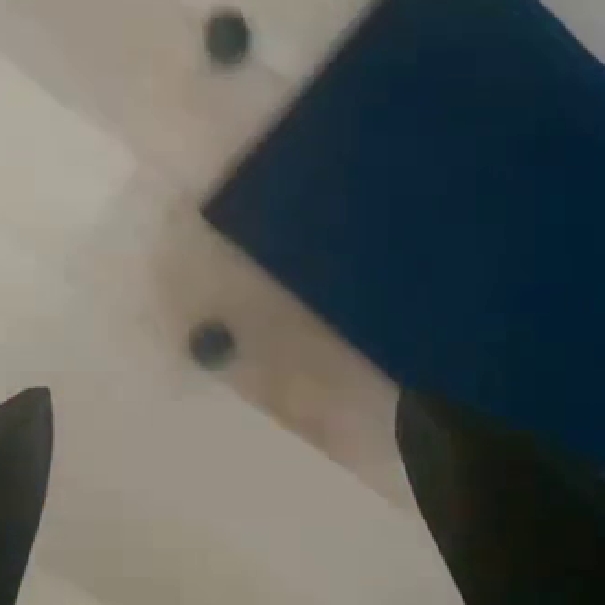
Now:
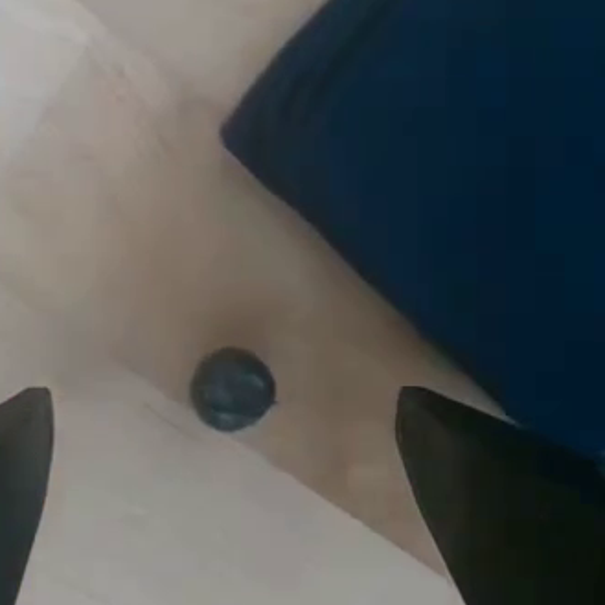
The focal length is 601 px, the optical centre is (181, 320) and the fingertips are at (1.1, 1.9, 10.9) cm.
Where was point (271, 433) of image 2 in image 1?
[235, 374]
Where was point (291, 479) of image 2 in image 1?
[250, 406]
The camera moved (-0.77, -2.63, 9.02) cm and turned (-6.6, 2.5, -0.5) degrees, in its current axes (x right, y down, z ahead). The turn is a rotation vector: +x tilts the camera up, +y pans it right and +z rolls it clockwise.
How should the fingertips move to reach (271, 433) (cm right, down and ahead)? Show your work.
In image 1: (235, 374)
Lens distortion: small
Without the rotation = (235, 374) rotated by (6.6, -2.5, 0.5) degrees = (208, 305)
Shift in y = 305 − 433 = -128 px
Pixels from centre = 305 − 320 = -15 px
Depth = (focal length × move down − pixels from centre × move ahead) / shift = (601 × (-2.63) − (-15) × 9.02) / (-128) = (-1580.63 − (-135.3)) / (-128) = -1445.33 / (-128) = 11.3 cm
Right of the camera = (x − centre x) × depth / focal length = (271 − 181) × 11.3 / 601 = 1.7 cm
Down from the camera = (y − centre y) × depth / focal length = (433 − 320) × 11.3 / 601 = 2.1 cm
From the fingertips = (right, down, depth) − fingertips = (1.7, 2.1, 11.3) − (1.1, 1.9, 10.9) = (0.6, 0.2, 0.4) cm
If I closed now, would that point be between the fingertips? yes
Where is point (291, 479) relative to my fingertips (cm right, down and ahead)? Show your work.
In image 1: (250, 406)
Lens distortion: small
Without the rotation = (250, 406) rotated by (6.6, -2.5, 0.5) degrees = (223, 336)
Shift in y = 336 − 479 = -143 px
Pixels from centre = 336 − 320 = 16 px
Depth = (focal length × move down − pixels from centre × move ahead) / shift = (601 × (-2.63) − 16 × 9.02) / (-143) = (-1580.63 − 144.32) / (-143) = -1724.95 / (-143) = 12.1 cm
Right of the camera = (x − centre x) × depth / focal length = (291 − 181) × 12.1 / 601 = 2.2 cm
Down from the camera = (y − centre y) × depth / focal length = (479 − 320) × 12.1 / 601 = 3.2 cm
From the fingertips = (right, down, depth) − fingertips = (2.2, 3.2, 12.1) − (1.1, 1.9, 10.9) = (1.1, 1.3, 1.2) cm
If I closed now, would that point be between the fingertips? maybe
